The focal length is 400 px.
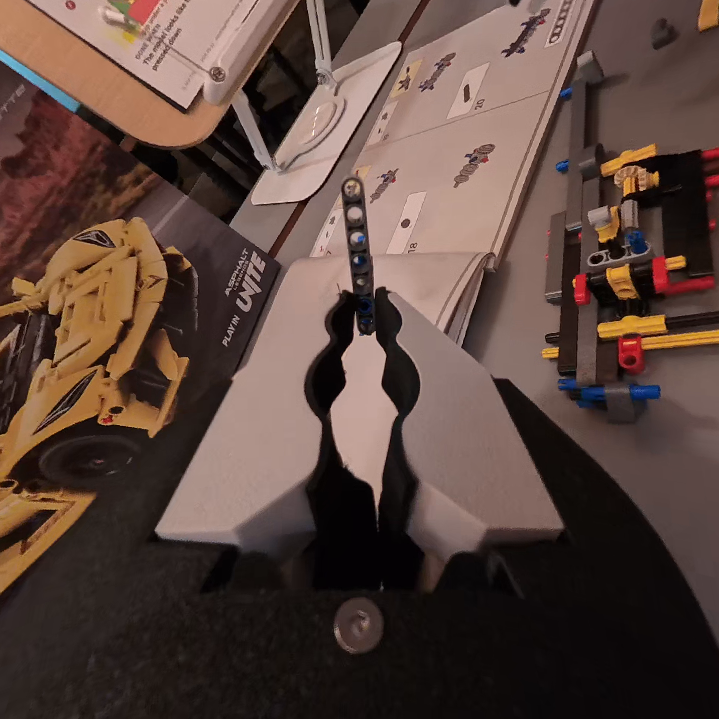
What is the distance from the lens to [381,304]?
129 millimetres

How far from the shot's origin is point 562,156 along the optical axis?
0.235 m

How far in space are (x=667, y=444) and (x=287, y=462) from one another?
5.85 inches

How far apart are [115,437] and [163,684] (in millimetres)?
303

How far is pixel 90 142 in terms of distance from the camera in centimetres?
28.8

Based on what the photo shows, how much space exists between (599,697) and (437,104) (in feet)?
1.301

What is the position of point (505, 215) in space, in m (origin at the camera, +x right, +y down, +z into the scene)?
(0.090, -0.089, 0.239)

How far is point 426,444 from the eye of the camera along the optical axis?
0.080 metres

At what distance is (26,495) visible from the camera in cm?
27.0

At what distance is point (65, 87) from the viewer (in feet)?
1.009

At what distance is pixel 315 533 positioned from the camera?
0.244ft

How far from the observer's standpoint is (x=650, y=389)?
137 millimetres

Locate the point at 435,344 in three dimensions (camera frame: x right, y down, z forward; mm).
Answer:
(21, -5, 107)

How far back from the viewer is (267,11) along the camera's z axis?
0.326 m

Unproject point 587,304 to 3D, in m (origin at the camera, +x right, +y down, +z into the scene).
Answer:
(0.097, -0.025, 0.168)

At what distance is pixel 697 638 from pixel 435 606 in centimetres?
3.4
